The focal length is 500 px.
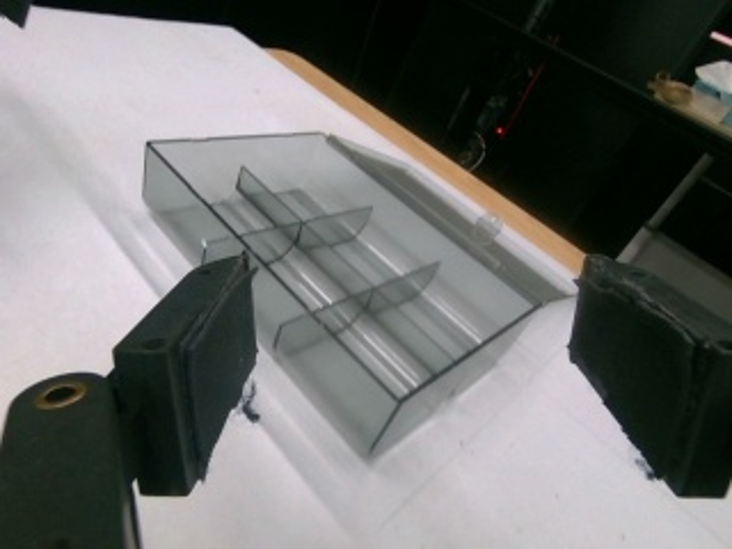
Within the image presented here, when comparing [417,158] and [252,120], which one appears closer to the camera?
[252,120]

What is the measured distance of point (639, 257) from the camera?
1543 millimetres

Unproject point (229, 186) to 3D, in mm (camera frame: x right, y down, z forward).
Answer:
(-82, -53, 303)

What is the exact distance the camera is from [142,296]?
0.23 m

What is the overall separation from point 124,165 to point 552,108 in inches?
71.24

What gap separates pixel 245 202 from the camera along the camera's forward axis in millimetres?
305

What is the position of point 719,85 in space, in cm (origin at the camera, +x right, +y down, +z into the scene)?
(77.2, -41.3, 106.4)

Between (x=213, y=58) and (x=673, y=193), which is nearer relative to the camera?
(x=213, y=58)

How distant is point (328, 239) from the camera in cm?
30.2

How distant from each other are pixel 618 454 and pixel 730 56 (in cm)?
147.8

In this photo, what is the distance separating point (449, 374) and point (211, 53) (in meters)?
0.45

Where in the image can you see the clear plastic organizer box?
(348, 291)

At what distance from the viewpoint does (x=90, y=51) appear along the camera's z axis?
41.2cm

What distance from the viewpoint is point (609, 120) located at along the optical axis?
1.54 m

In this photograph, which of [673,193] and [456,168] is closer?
[456,168]

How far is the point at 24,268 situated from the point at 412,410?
0.589 feet

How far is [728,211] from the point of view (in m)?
1.36

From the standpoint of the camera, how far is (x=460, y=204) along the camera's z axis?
0.43 m
